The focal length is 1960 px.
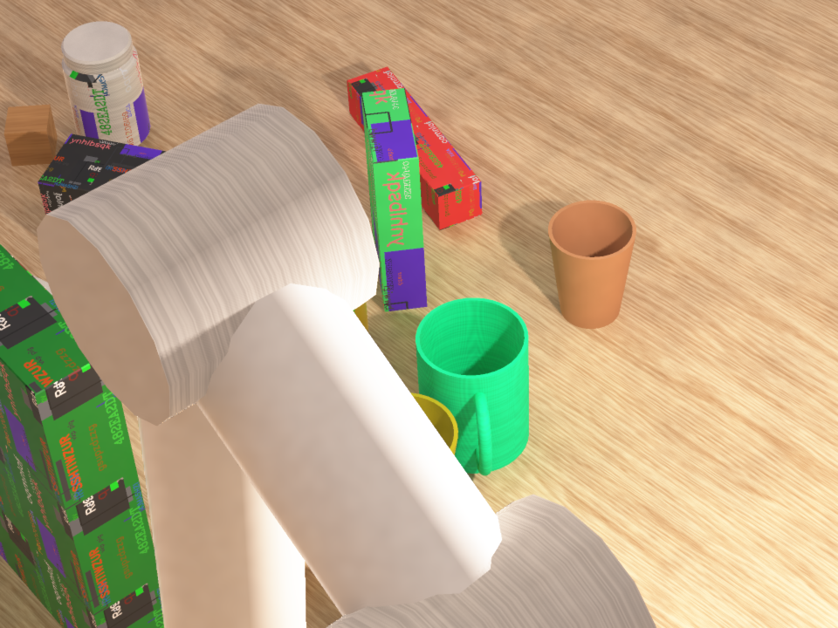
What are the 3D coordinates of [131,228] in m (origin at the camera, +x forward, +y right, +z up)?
(0.769, -0.113, 0.033)

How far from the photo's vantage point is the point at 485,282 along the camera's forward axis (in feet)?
5.408

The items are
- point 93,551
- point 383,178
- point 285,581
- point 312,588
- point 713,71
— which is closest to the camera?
point 285,581

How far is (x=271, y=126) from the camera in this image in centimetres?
81.0

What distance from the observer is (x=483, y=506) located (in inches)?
31.59

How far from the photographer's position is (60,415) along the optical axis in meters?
1.186

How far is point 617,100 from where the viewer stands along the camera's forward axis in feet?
5.943

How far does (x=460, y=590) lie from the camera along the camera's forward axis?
0.773 meters

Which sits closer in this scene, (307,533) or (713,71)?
(307,533)

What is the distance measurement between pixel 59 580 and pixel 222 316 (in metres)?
0.621

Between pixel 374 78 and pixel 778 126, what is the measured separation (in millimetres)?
369

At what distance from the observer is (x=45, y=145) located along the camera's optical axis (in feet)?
5.799

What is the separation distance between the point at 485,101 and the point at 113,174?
1.213 feet

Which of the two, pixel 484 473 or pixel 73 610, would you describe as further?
pixel 484 473

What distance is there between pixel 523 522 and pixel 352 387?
9.0 cm

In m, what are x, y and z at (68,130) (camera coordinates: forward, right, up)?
(1.816, -0.325, 0.170)

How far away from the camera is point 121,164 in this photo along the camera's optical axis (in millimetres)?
1658
